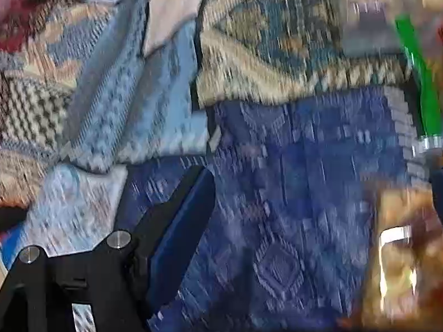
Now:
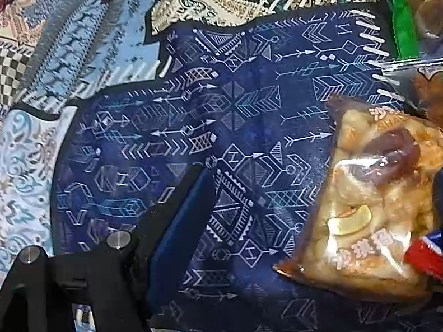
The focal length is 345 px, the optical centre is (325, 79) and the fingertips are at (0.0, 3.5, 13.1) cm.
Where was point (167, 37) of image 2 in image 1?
[215, 113]
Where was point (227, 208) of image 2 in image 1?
[281, 268]
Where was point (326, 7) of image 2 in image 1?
[361, 88]
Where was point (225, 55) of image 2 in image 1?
[272, 133]
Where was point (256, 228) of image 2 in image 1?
[307, 284]
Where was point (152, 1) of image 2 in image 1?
[194, 70]
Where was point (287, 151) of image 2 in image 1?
[332, 222]
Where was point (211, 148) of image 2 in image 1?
[265, 218]
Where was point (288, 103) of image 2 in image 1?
[332, 182]
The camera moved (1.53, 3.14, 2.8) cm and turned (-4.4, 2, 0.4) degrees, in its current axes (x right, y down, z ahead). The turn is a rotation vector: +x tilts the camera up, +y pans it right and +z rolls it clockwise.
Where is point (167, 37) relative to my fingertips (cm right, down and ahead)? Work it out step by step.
Match in image 1: (215, 113)
Lens distortion: too large to triangulate
Depth ≈ 20.3 cm
Right of the camera ≈ -10.1 cm
Down from the camera ≈ -2.7 cm
Offset = (right, down, depth) − fingertips = (-10.1, -2.7, 20.3) − (0.0, 3.5, 13.1) = (-10.1, -6.2, 7.2) cm
Between the fingers? no
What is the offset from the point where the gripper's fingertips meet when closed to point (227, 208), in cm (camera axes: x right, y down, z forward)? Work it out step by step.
Match in image 1: (281, 268)
Lens distortion: large, but it mostly cancels out here
With the camera's turn undone = (281, 268) rotated by (4.4, -2, -0.4) degrees = (272, 236)
Parallax in x = 272 − 227 = 45 px
Pixels from centre = 272 − 325 = -53 px
Depth = (focal length × move right − pixels from centre × move ahead) / parallax = (345 × 1.53 − (-53) × 2.8) / 45 = (527.85 − (-148.4)) / 45 = 676.25 / 45 = 15.0 cm
Right of the camera ≈ -4.6 cm
Down from the camera ≈ 6.1 cm
Offset = (right, down, depth) − fingertips = (-4.6, 6.1, 15.0) − (0.0, 3.5, 13.1) = (-4.6, 2.6, 1.9) cm
Between the fingers? no
